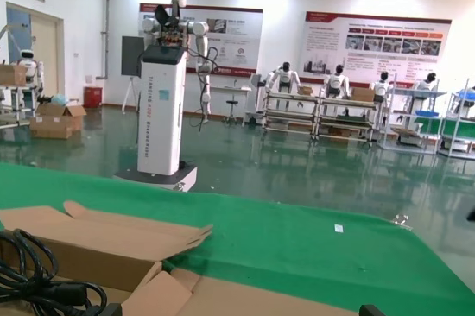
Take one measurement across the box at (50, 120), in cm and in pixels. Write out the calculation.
Physical size ≈ 72.0 cm
Endpoints: (31, 120), (82, 122)
Size in pixels = √((82 − 31)² + (122 − 120)²) = 51 px
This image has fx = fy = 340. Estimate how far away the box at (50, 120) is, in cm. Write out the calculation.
Distance from the camera = focal length × physical size ÷ size in pixels = 340 × 72.0 ÷ 51 = 480.0 cm
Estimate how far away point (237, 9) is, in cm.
622.2
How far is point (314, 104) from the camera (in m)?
6.017
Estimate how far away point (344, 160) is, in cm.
470.1
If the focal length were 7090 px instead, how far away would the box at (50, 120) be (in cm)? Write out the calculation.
Distance from the camera = focal length × physical size ÷ size in pixels = 7090 × 72.0 ÷ 51 = 10009.4 cm
